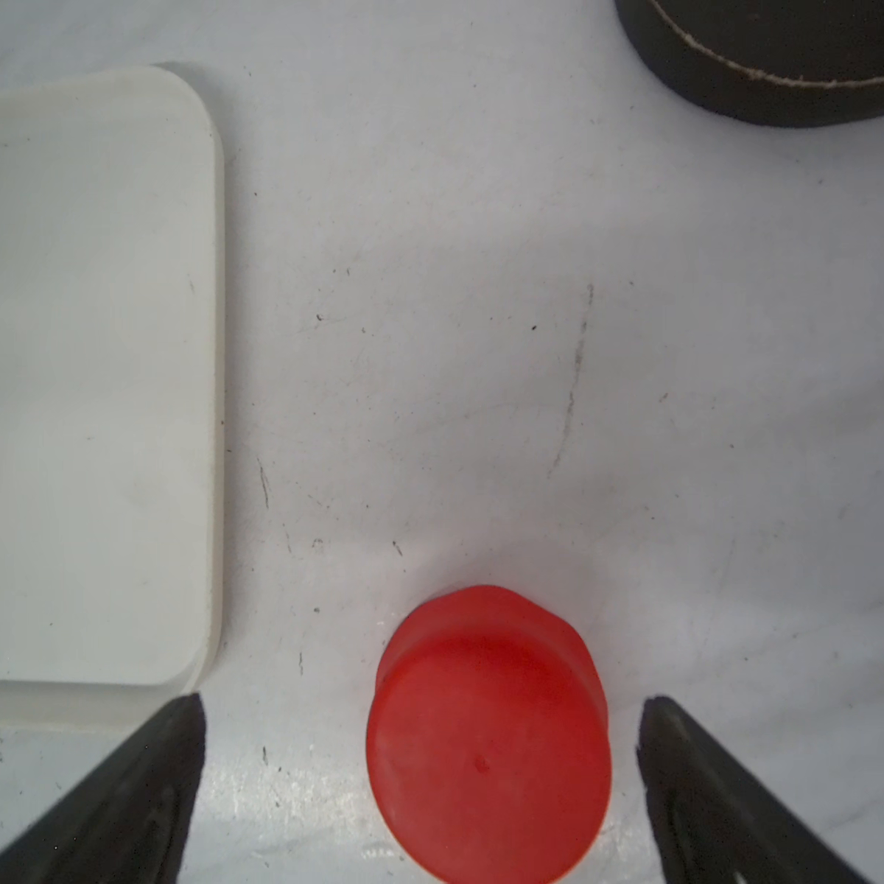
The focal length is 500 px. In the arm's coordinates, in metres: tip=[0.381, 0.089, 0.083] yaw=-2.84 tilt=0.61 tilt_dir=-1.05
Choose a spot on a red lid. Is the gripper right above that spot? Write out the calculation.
Red lid: at (485, 734)
Going straight down, the gripper lands at: (443, 667)
Gap right in the image ≈ 0.011 m
Gap up in the image ≈ -0.015 m
Image right, in the arm's axes = (cos(yaw), sin(yaw)) = (cos(-2.84), sin(-2.84)) = (-0.955, -0.297)
Image up, in the arm's axes = (-sin(yaw), cos(yaw)) = (0.297, -0.955)
Move = gap right × image right + gap up × image up = 0.011 × (-0.955, -0.297) + (-0.015) × (0.297, -0.955) = (-0.015, 0.011) m
Target = tip + move = (0.381, 0.089) + (-0.015, 0.011) = (0.366, 0.100) m
Length of the move = √((-0.015)² + 0.011²) = 0.019 m
Lined up (within 0.02 m)? 0.019 < 0.02, so yes
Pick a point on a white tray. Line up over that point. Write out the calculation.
White tray: at (40, 230)
Going straight down, the gripper lands at: (443, 667)
Gap right in the image ≈ -0.162 m
Gap up in the image ≈ 0.140 m
Image right, in the arm's axes = (cos(yaw), sin(yaw)) = (cos(-2.84), sin(-2.84)) = (-0.955, -0.297)
Image up, in the arm's axes = (-sin(yaw), cos(yaw)) = (0.297, -0.955)
Move = gap right × image right + gap up × image up = -0.162 × (-0.955, -0.297) + 0.140 × (0.297, -0.955) = (0.196, -0.086) m
Target = tip + move = (0.381, 0.089) + (0.196, -0.086) = (0.577, 0.003) m
Length of the move = √(0.196² + (-0.086)²) = 0.214 m
Lined up to begin with (within 0.02 m)? 0.214 ≥ 0.02, so no
